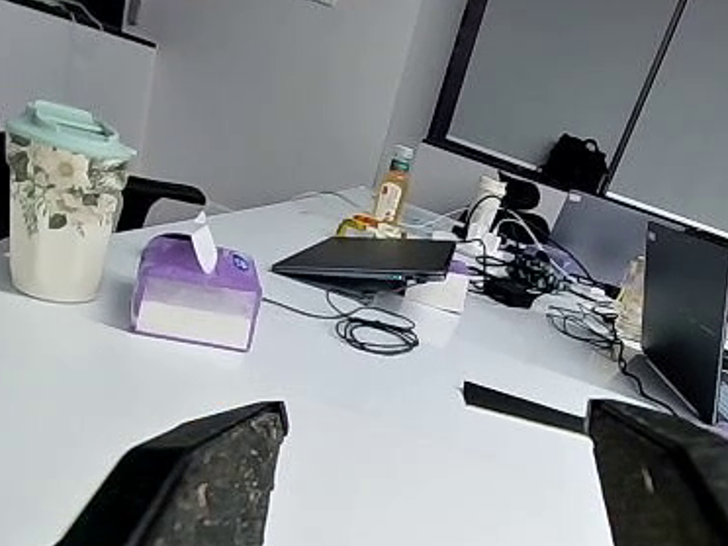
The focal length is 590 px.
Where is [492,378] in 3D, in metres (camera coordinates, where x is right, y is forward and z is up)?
(0.151, 0.676, -0.123)

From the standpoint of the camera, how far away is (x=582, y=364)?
0.843m

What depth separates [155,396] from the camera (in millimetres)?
437

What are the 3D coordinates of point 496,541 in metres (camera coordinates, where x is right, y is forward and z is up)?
(0.088, 0.369, -0.179)

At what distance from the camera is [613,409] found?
88 millimetres

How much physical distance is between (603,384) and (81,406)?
651 mm

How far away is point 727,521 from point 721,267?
78.6 cm

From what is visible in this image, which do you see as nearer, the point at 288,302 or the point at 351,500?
the point at 351,500

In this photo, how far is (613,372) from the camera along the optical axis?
858 mm

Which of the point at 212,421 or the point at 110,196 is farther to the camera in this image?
the point at 110,196

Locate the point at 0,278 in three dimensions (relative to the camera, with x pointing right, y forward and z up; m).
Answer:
(-0.315, 0.561, -0.009)

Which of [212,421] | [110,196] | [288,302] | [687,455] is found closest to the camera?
[687,455]

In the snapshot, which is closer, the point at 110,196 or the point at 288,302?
the point at 110,196

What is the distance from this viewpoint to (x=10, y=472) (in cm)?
32.1

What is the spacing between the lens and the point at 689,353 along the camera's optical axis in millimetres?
805

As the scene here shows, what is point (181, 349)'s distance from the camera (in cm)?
52.4

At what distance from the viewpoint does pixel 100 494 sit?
0.066m

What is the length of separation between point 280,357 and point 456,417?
0.583 ft

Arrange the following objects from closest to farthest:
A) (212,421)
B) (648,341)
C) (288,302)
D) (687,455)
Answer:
(687,455)
(212,421)
(288,302)
(648,341)

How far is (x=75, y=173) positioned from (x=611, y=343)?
0.864 metres

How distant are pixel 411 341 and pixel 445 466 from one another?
28.6 cm

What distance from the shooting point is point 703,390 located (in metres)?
0.757

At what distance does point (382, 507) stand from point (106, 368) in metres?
0.234
